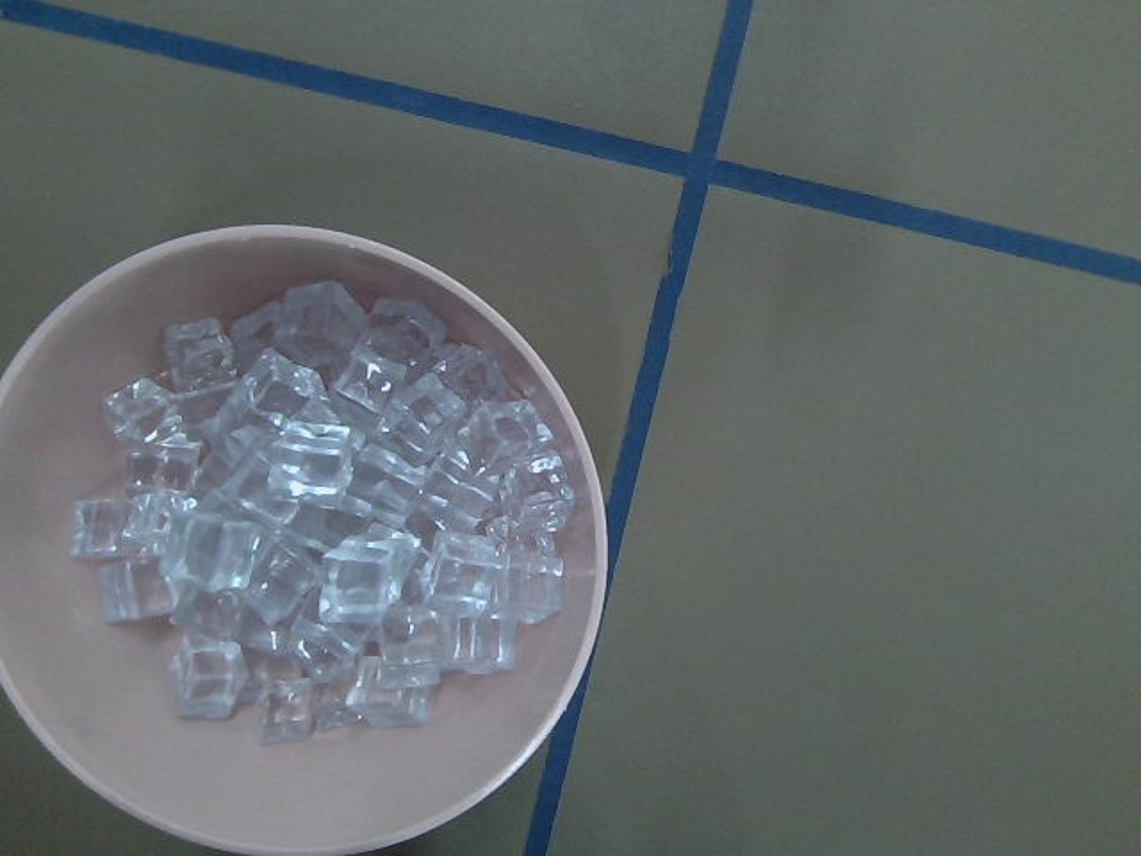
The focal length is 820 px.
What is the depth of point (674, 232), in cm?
34.0
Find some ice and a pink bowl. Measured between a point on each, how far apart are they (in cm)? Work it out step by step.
Ice: at (207, 669), depth ≈ 30.8 cm
Pink bowl: at (84, 678), depth ≈ 28.7 cm
Offset in the image plane ≈ 3.4 cm
Depth offset = 30.8 - 28.7 = 2.1 cm
Total distance = √(offset in the image plane² + depth offset²) = √(3.4² + 2.1²) = 4.0 cm
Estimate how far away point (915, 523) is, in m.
0.35
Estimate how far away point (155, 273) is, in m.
0.26
